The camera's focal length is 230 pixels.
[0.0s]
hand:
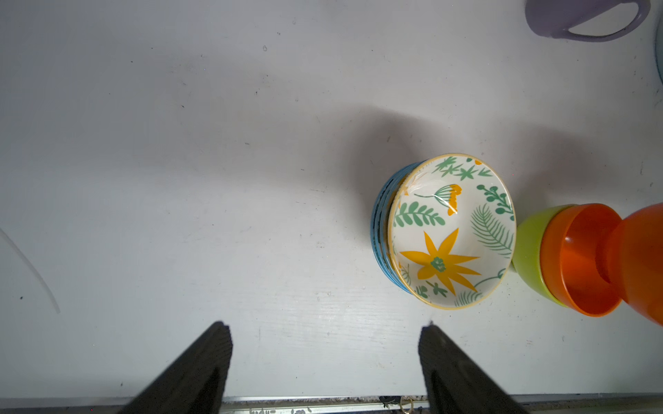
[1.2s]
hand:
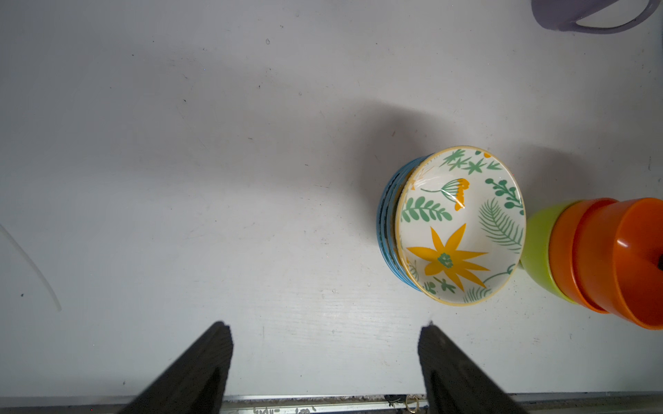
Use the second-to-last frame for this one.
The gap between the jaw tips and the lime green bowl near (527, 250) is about 29.5cm.
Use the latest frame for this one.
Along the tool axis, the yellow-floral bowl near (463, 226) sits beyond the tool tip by 13.6cm.
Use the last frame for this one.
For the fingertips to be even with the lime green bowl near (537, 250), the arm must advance 15.0cm.
